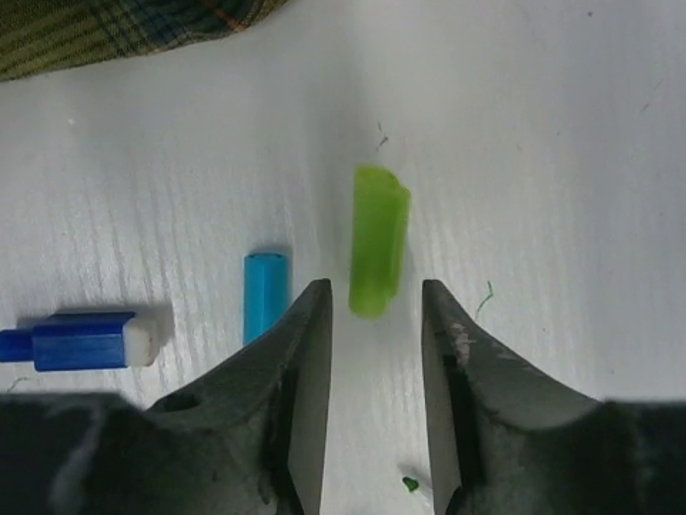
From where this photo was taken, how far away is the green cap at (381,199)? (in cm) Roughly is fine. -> It's roughly 15 cm from the lens.
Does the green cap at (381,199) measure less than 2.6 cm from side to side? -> Yes.
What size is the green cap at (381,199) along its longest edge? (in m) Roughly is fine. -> 0.04 m.
